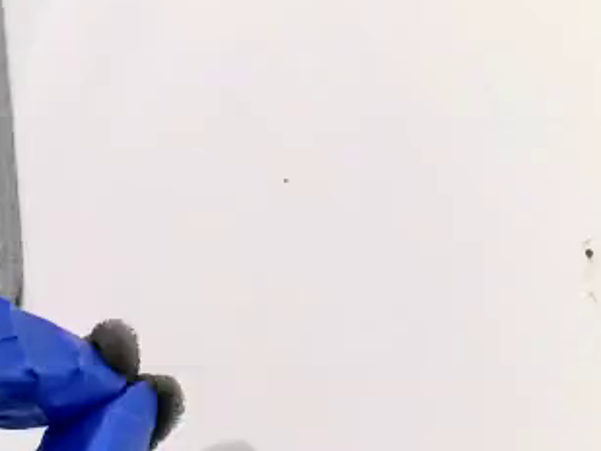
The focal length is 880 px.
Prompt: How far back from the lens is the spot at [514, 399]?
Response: ~0.130 metres

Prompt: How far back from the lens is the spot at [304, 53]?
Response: ~0.187 metres

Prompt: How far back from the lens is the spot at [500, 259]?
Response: ~0.140 metres

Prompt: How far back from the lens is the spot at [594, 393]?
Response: ~0.123 metres

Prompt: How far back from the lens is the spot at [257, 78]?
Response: ~0.194 metres

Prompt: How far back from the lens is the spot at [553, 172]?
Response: ~0.140 metres

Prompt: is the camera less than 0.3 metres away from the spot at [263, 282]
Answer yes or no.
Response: yes

